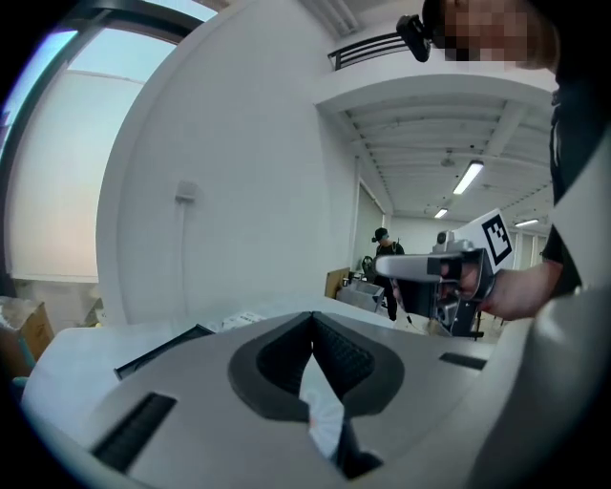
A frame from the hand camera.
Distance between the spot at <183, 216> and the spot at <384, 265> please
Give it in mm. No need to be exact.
748 mm
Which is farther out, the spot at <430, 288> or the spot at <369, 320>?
The spot at <369, 320> lies farther out.
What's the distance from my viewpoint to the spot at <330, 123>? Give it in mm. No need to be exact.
Its depth is about 1354 mm.
